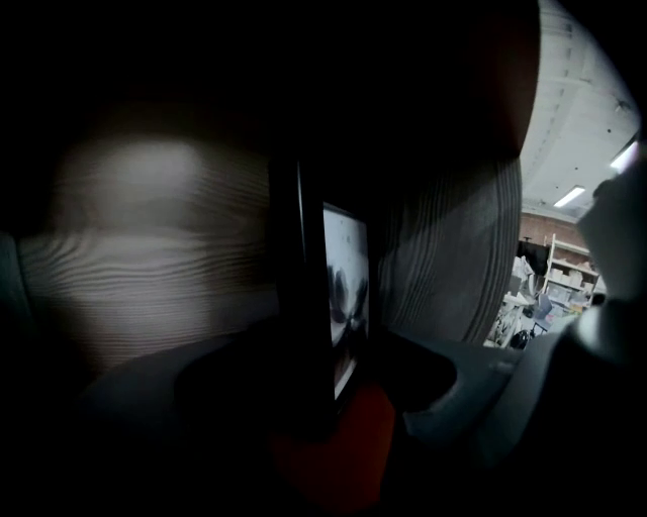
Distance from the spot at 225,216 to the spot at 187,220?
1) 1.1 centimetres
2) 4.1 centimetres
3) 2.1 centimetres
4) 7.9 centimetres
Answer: 3
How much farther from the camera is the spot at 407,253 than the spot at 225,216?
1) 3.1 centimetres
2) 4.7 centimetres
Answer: 2
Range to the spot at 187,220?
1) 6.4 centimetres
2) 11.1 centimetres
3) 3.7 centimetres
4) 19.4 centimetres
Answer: 1
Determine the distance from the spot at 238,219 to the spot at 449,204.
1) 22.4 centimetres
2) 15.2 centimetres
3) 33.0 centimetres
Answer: 2
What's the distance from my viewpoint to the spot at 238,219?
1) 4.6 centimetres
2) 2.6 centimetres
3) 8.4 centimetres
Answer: 3
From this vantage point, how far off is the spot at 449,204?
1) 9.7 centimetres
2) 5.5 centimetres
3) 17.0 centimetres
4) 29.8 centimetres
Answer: 1
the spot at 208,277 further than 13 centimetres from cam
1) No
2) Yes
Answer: 1
